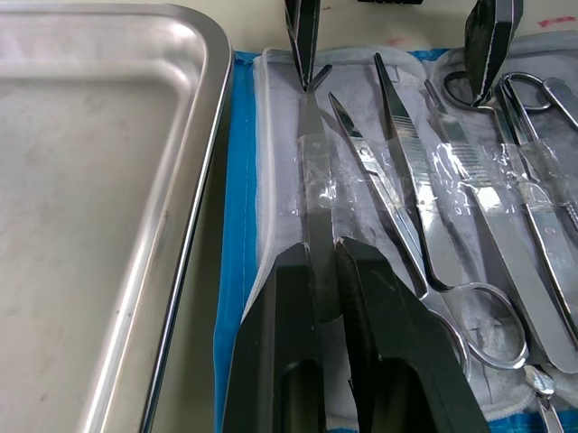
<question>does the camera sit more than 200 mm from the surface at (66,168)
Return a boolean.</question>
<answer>false</answer>
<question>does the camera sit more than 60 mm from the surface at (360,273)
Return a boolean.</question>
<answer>true</answer>
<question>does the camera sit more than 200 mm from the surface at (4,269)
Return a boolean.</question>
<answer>false</answer>
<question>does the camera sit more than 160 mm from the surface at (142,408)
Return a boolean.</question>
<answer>false</answer>
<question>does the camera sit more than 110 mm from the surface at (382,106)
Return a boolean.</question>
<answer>true</answer>
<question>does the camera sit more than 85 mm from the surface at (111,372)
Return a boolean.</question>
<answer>true</answer>
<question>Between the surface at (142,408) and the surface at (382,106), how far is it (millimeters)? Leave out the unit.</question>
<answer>144</answer>
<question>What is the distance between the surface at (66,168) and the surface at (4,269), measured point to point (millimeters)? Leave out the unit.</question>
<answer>50</answer>
